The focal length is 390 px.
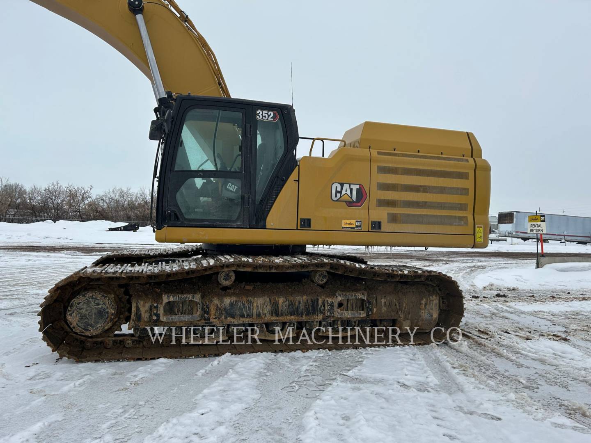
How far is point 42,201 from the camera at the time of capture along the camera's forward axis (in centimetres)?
4766

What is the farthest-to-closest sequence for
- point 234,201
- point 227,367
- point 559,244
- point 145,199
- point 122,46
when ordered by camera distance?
point 145,199 → point 559,244 → point 122,46 → point 234,201 → point 227,367

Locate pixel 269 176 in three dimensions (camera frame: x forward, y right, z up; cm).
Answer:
(455, -30, 52)

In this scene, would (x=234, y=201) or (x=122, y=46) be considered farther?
(x=122, y=46)

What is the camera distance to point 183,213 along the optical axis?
4.39m

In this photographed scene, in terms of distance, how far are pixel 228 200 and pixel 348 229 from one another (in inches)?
56.9

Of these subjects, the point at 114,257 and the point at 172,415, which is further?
the point at 114,257

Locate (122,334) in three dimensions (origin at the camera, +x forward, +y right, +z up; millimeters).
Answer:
(4320, -1891, -1239)

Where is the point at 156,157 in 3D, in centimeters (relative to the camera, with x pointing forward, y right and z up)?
(462, -163, 75)

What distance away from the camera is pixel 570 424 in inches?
110

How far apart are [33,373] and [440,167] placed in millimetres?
4926

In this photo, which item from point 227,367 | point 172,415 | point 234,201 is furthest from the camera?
point 234,201

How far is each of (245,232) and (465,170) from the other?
3.00 m

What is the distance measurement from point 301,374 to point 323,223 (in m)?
1.73

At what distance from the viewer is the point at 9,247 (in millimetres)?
16750

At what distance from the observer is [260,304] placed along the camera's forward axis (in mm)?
4379

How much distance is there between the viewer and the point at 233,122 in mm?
4516

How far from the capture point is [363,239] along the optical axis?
4.73 meters

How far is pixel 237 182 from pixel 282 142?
2.39 feet

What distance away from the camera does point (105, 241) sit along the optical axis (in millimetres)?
22578

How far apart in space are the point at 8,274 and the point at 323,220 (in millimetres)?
8880

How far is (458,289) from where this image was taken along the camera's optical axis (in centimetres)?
486

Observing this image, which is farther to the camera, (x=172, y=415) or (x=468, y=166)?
(x=468, y=166)
